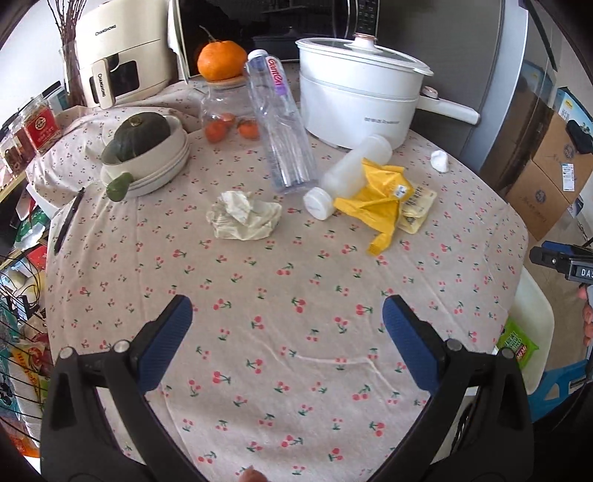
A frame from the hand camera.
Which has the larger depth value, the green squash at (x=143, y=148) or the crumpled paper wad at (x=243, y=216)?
green squash

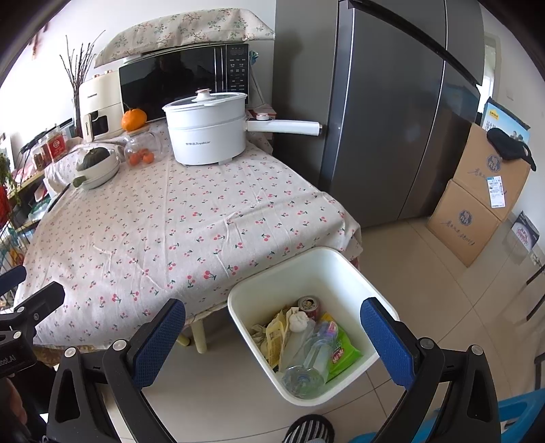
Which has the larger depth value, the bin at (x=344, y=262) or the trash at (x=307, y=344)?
bin

